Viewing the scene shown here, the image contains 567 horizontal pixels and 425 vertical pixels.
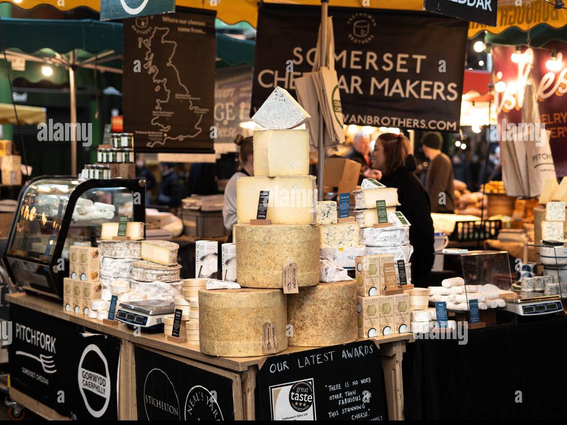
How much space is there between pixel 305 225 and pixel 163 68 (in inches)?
127

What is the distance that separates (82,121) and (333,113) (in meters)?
17.0

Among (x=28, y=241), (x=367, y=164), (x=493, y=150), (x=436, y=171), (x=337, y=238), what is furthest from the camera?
(x=493, y=150)

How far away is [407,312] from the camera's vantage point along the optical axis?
437 centimetres

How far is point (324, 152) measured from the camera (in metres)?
5.87

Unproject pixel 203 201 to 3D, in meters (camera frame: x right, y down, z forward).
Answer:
(-0.90, -0.13, 8.29)

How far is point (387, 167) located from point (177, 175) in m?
9.31

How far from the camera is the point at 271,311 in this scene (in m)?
3.74

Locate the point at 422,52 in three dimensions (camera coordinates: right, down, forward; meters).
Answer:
(1.30, -1.50, 6.92)

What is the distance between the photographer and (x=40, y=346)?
214 inches

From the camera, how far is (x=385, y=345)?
432cm

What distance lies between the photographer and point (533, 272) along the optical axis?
5392mm

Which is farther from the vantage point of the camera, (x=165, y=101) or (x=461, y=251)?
(x=165, y=101)

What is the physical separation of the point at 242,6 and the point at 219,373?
4630 mm

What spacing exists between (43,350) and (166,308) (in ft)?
4.76

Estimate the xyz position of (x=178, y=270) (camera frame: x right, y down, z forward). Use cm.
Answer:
(-69, 38, 481)

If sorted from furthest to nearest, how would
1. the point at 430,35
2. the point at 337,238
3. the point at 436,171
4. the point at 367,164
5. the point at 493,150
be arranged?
the point at 493,150, the point at 367,164, the point at 436,171, the point at 430,35, the point at 337,238

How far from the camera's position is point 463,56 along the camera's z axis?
6986mm

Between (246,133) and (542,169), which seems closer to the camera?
(542,169)

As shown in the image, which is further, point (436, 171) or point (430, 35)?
point (436, 171)

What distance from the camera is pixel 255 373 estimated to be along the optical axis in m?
3.71

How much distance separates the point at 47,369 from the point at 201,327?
81.2 inches

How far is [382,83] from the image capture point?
686 centimetres
